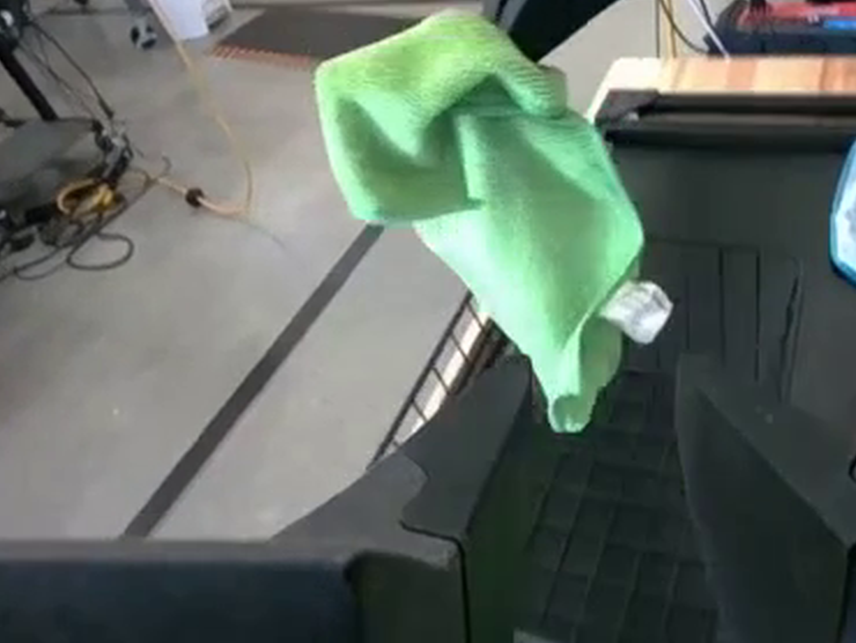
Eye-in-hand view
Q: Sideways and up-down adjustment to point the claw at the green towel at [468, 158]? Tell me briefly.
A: 3.3 centimetres to the left and 0.2 centimetres up, roughly.
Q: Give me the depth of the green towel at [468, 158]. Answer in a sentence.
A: The depth is 24.1 centimetres.
